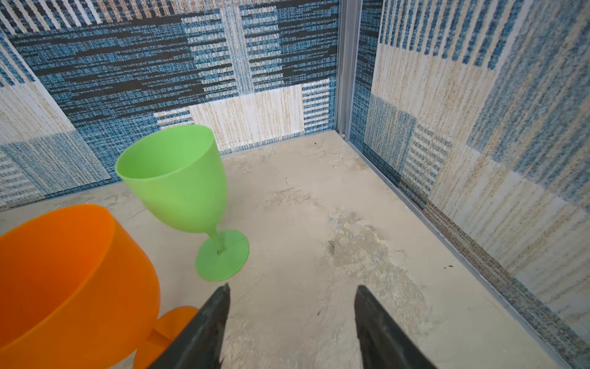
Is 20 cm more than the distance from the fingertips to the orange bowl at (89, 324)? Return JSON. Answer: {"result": true}
